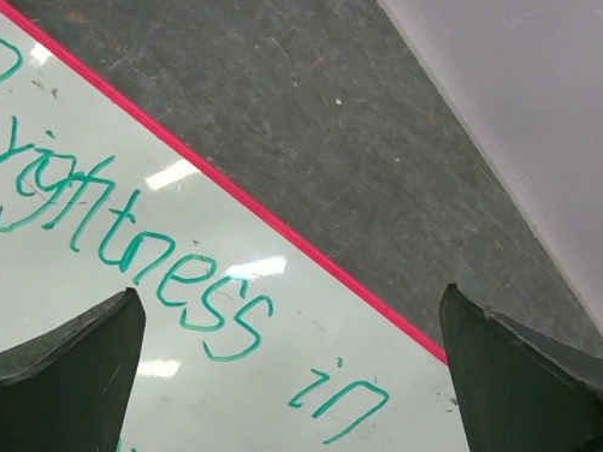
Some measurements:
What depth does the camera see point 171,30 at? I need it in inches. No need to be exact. 22
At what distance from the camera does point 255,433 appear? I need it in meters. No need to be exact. 0.32
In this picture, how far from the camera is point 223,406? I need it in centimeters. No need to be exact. 32
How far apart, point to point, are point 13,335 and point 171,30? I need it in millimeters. 368
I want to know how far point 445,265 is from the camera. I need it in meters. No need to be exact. 0.60
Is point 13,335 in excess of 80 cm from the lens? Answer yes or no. No
